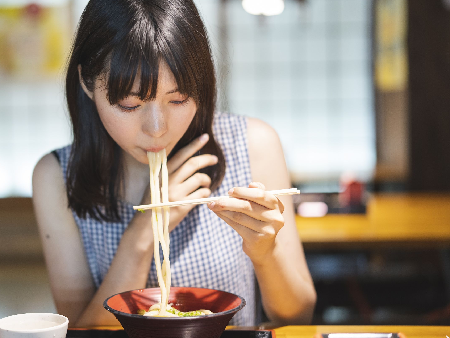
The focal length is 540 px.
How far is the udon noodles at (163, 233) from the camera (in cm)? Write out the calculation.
Endpoints: (162, 149), (161, 316)
Physical size ≈ 35.8 cm
Apparent size = √((162 - 161)² + (316 - 149)²) = 167 px
Depth = focal length · physical size / apparent size = 540 · 35.8 / 167 = 115.8 cm
